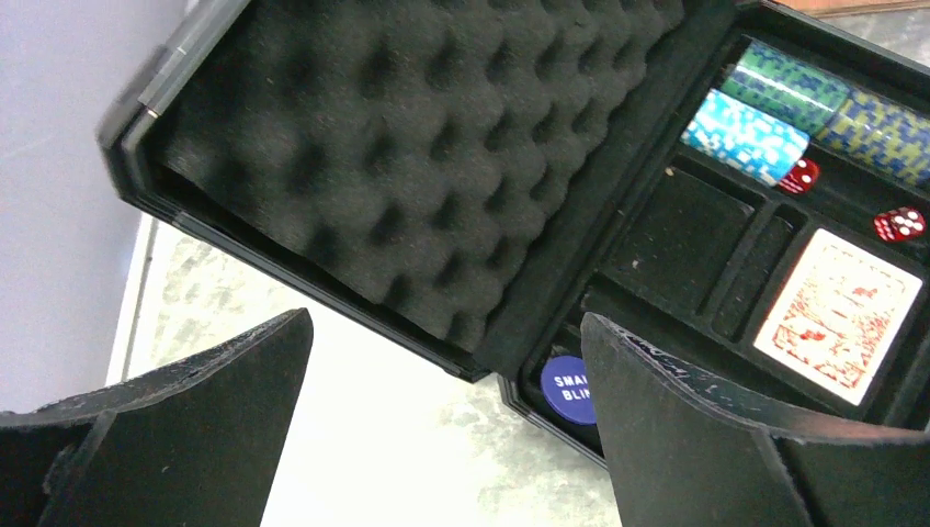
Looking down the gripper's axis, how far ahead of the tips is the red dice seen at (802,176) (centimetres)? Approx. 16.7 cm.
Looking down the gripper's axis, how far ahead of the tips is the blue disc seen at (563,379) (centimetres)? Approx. 5.4 cm.
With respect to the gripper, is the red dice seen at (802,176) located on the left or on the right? Right.
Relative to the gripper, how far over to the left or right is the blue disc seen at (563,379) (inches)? Right: 2.7 in.
